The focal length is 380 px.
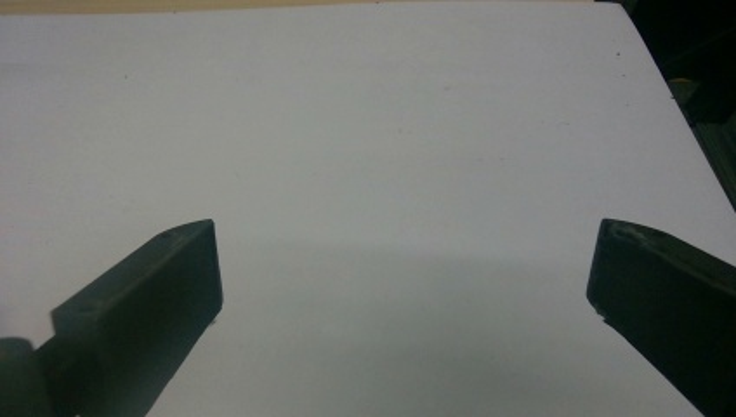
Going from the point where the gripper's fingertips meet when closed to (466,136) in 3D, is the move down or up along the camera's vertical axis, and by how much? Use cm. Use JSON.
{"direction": "up", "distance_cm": 5.2}

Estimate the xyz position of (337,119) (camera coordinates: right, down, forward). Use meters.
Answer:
(-0.019, -0.060, 0.249)

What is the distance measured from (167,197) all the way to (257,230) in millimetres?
66

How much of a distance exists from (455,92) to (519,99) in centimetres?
4.1

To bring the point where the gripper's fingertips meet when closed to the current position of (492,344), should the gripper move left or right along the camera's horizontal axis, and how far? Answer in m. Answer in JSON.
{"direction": "right", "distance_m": 0.042}

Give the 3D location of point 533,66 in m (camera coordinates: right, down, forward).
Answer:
(0.115, -0.098, 0.258)

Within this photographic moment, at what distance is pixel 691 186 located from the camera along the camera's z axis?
0.186m

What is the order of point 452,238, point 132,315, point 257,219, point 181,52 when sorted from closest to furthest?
point 132,315, point 452,238, point 257,219, point 181,52

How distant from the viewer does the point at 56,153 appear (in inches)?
10.15

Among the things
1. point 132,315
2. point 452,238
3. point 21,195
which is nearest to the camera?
point 132,315

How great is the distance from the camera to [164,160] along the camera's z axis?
0.793ft

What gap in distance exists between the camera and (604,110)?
0.226 m

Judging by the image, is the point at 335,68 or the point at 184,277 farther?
the point at 335,68

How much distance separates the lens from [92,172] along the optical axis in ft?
0.793

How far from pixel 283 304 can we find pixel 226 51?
242mm

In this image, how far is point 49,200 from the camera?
0.754ft

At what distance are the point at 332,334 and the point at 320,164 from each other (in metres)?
0.104

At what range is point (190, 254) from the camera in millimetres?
81

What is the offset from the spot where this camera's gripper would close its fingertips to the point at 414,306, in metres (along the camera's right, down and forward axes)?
(0.012, 0.035, 0.055)

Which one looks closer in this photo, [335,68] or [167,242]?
[167,242]

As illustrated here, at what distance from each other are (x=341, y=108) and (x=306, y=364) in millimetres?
166

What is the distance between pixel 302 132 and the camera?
0.244 metres

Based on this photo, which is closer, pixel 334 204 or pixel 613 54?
pixel 334 204

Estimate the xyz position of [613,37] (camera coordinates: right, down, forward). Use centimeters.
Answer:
(17.7, -12.3, 26.8)

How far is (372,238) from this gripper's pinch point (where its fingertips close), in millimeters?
79

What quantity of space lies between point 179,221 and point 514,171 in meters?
0.188

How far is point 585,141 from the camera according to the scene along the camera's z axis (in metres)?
0.213
